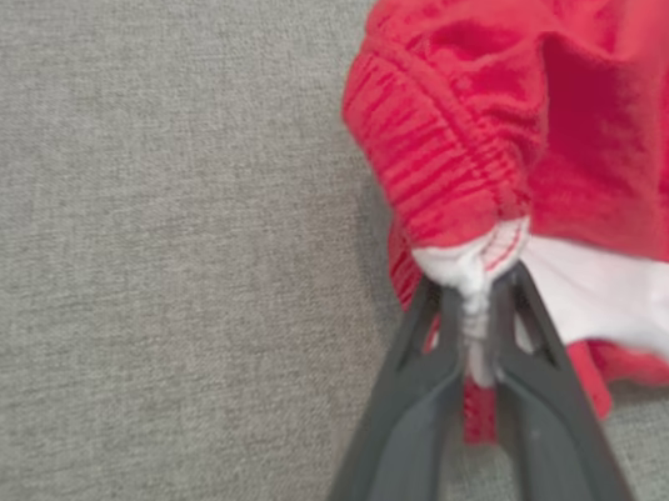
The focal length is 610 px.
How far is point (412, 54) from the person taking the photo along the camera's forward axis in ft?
0.347

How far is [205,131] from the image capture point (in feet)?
0.607

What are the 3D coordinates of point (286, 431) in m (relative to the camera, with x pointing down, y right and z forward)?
(0.040, -0.010, 0.143)

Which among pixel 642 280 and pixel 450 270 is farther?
pixel 642 280

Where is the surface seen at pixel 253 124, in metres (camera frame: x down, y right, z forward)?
(-0.036, -0.022, 0.186)

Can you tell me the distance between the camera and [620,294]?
0.128 meters

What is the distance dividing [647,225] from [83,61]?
16.7 centimetres

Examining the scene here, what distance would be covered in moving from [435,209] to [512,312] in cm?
2.0

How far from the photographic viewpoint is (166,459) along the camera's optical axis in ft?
0.462

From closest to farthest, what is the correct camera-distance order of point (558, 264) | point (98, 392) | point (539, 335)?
point (539, 335), point (558, 264), point (98, 392)

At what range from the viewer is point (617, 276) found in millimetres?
128

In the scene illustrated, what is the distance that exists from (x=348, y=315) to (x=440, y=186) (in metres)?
0.068

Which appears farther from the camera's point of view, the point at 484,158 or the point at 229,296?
the point at 229,296

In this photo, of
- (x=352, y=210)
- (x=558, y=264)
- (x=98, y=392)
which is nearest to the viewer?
(x=558, y=264)

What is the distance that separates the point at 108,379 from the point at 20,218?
50 mm

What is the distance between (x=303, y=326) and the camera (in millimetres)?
154

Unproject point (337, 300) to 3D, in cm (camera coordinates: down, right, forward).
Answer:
(1.2, 0.1, 15.7)

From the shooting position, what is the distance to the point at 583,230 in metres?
0.123

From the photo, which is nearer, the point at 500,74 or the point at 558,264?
the point at 500,74

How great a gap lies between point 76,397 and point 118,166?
6.2 cm

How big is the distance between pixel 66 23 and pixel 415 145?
154 mm

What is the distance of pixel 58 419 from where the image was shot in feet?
0.476

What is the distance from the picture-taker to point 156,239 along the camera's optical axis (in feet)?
0.547
